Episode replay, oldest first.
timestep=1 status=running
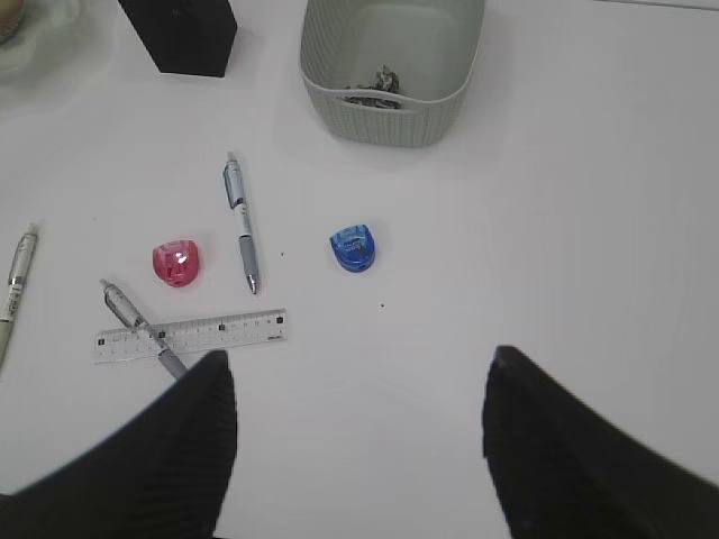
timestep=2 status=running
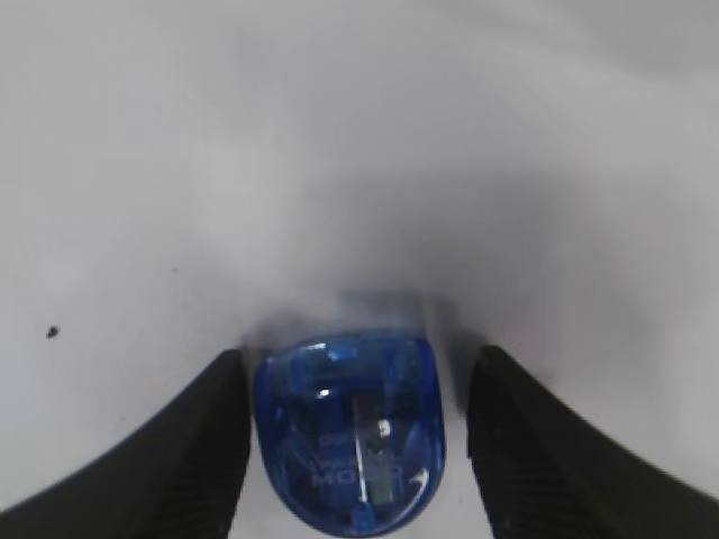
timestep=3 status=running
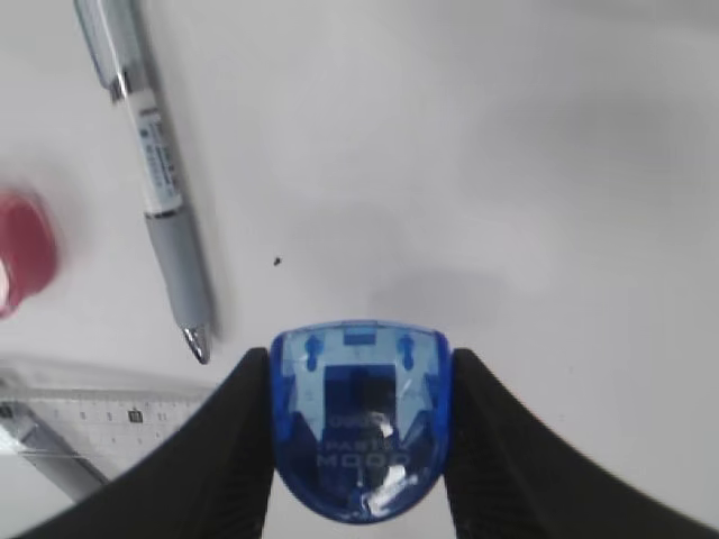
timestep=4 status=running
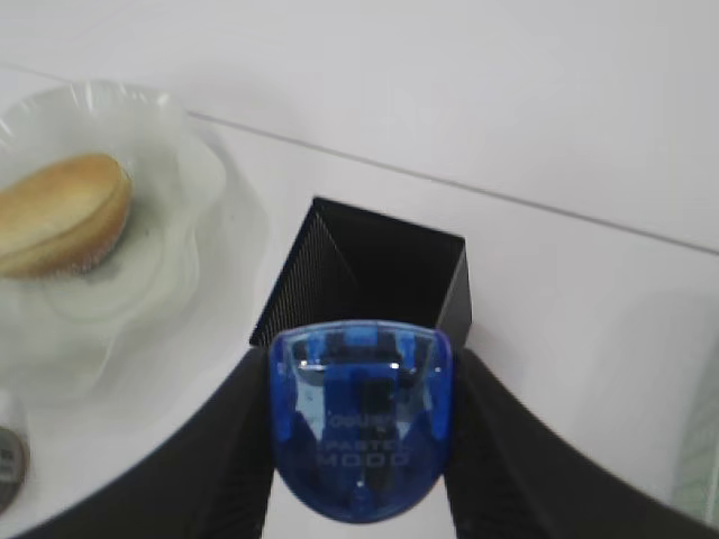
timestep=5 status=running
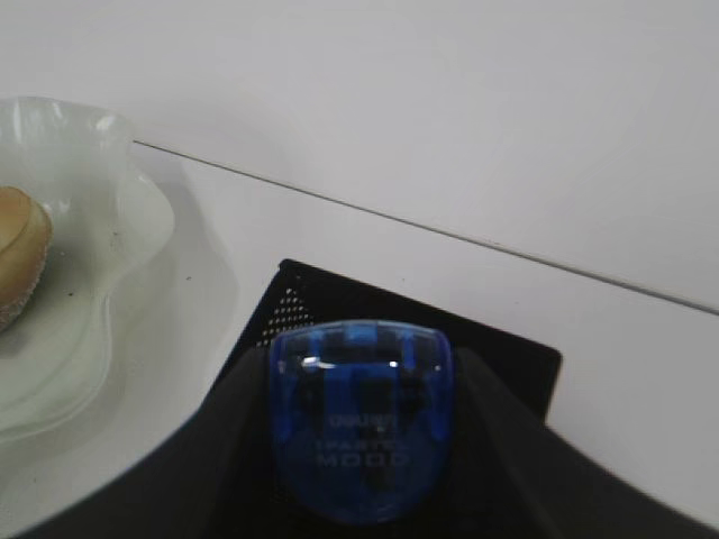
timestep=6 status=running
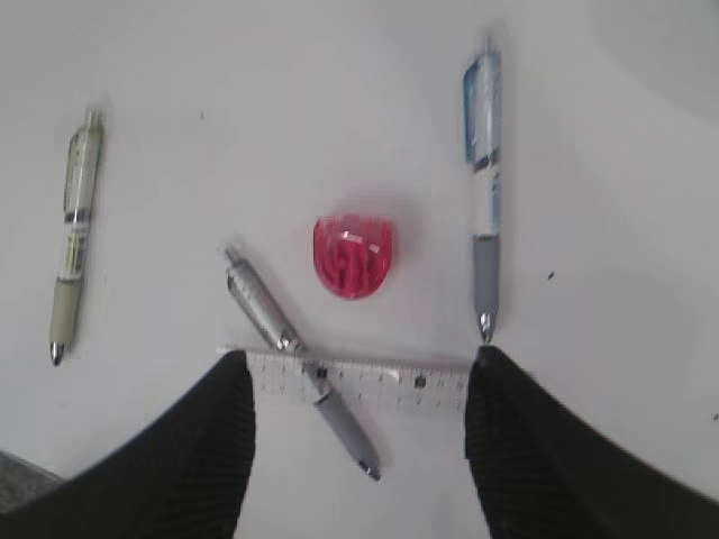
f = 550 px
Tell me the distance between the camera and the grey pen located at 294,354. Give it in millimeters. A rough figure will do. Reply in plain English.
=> The depth of the grey pen located at 294,354 is 284 mm.
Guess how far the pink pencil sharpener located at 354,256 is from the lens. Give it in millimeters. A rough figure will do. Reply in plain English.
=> From the lens, the pink pencil sharpener located at 354,256 is about 259 mm away.
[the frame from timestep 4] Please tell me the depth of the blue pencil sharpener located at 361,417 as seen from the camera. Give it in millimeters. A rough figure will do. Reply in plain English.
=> The distance between the lens and the blue pencil sharpener located at 361,417 is 105 mm.
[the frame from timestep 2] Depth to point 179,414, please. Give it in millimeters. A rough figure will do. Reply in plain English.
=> The camera sees point 179,414 at a depth of 88 mm.
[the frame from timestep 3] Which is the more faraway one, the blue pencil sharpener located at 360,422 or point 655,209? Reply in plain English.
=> Checking the blue pencil sharpener located at 360,422 against point 655,209, the farther from the camera turns out to be point 655,209.
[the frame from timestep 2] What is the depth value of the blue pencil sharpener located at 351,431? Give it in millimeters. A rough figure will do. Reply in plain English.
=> The blue pencil sharpener located at 351,431 is at a depth of 105 mm.
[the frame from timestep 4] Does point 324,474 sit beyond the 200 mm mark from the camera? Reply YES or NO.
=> NO
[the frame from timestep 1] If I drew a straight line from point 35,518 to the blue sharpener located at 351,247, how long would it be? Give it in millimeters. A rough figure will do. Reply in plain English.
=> Measured point to point, point 35,518 and the blue sharpener located at 351,247 are 425 mm apart.
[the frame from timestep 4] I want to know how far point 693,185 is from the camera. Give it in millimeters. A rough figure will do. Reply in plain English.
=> The photo places point 693,185 at a depth of 323 mm.
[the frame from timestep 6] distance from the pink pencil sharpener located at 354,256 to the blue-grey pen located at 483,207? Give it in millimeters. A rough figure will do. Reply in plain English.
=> The vector from the pink pencil sharpener located at 354,256 to the blue-grey pen located at 483,207 has a length of 64 mm.
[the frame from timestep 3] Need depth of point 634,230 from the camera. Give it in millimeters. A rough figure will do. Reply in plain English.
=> The camera depth at point 634,230 is 154 mm.
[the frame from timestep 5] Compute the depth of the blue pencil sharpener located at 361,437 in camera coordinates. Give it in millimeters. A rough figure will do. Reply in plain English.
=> The photo places the blue pencil sharpener located at 361,437 at a depth of 103 mm.
